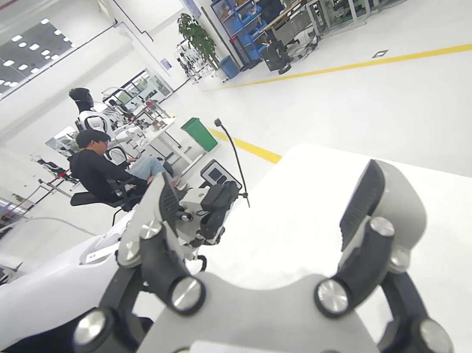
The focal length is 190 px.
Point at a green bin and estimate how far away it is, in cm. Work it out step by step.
Pixel: (192, 127)
Opposite edges: (187, 121), (213, 147)
Apparent span = sqrt((213 - 187)**2 + (147 - 121)**2) = 37 px
Actual span ~ 49.7 cm
Depth = focal length * actual span / apparent span = 190 * 49.7 / 37 = 255.2 cm
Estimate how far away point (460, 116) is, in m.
1.131
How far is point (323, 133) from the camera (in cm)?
171.6
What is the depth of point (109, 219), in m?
2.855
